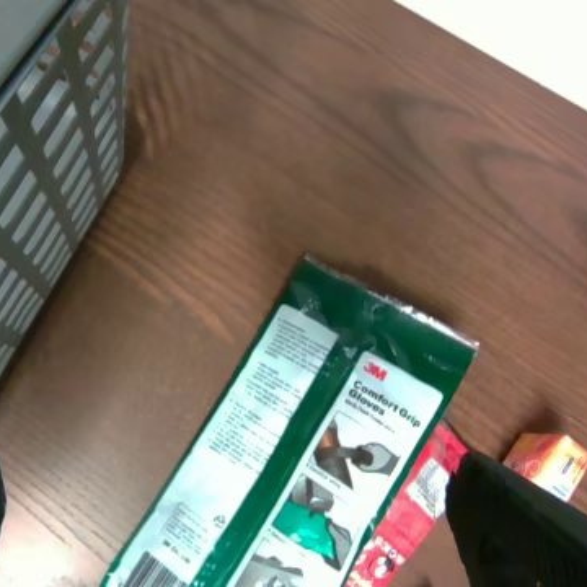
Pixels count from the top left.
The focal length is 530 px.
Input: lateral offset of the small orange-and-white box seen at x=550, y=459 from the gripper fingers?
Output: right 22.2 centimeters
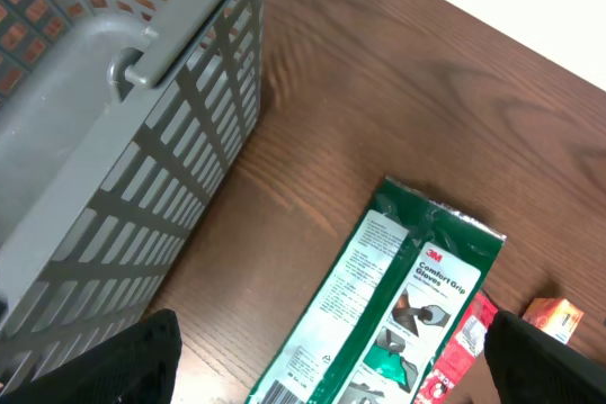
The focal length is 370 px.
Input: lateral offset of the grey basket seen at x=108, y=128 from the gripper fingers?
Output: left 9.8 centimeters
